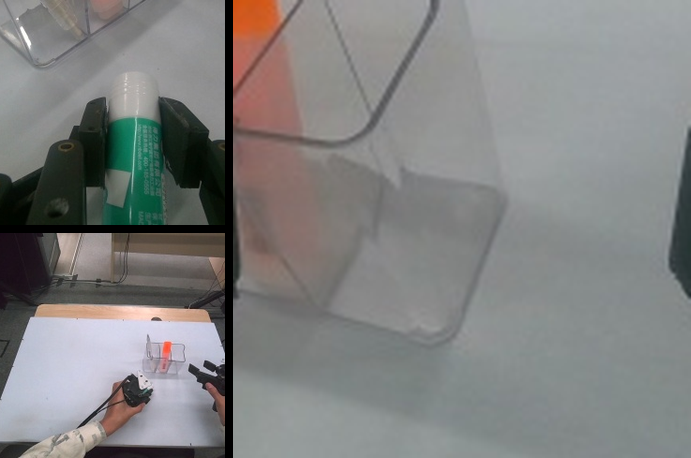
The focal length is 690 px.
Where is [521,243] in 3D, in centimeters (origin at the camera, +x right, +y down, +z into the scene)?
(1.8, 0.4, 21.5)

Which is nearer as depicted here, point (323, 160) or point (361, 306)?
point (323, 160)

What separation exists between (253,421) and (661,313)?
0.117m

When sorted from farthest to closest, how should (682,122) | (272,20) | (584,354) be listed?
1. (682,122)
2. (584,354)
3. (272,20)

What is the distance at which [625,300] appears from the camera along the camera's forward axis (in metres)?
0.199

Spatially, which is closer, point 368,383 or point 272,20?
point 272,20

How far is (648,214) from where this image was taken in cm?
21.4

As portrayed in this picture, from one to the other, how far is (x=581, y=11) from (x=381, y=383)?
0.551 feet

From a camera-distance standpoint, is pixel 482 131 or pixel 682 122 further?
pixel 682 122

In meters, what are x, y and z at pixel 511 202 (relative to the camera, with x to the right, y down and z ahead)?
(0.015, -0.009, 0.226)

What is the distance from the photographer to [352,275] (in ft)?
0.585

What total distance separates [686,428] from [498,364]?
0.049m

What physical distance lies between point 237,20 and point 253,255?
0.215ft

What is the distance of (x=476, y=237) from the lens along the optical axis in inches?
8.00

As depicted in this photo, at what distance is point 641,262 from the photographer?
204 mm

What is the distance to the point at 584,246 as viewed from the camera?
0.211 m

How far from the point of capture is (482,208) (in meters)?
0.205

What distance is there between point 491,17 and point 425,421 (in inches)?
6.74

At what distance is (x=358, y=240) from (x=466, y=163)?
0.135 ft

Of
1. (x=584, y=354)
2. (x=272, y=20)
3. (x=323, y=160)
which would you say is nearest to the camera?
(x=323, y=160)

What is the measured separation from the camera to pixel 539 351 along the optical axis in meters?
0.194

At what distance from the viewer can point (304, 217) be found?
16.0cm

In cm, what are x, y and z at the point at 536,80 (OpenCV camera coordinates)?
(2.7, -5.5, 25.7)
